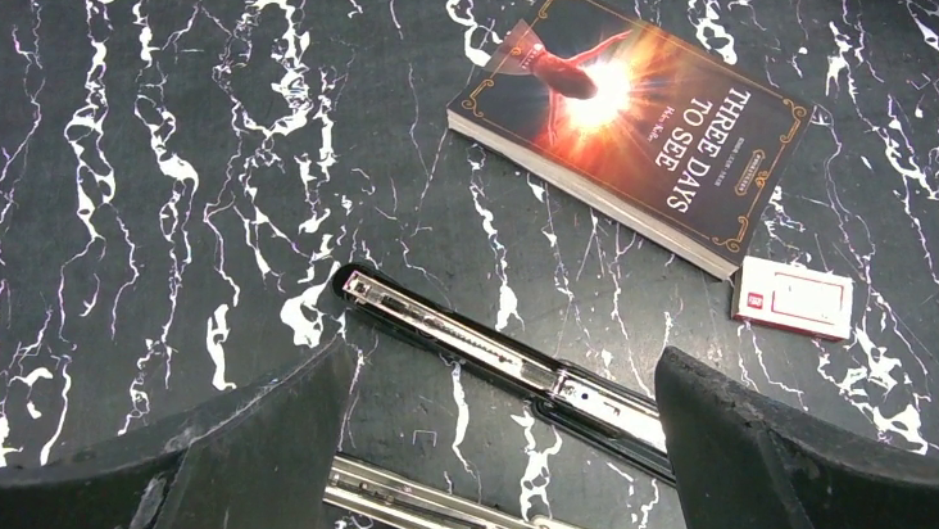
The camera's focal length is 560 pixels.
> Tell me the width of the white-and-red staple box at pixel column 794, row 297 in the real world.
roughly 1.6 inches
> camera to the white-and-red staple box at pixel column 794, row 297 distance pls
Its depth is about 13.3 inches.
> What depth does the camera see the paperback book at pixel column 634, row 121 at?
Approximately 14.5 inches.
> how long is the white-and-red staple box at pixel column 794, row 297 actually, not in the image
Best guess, 2.8 inches.
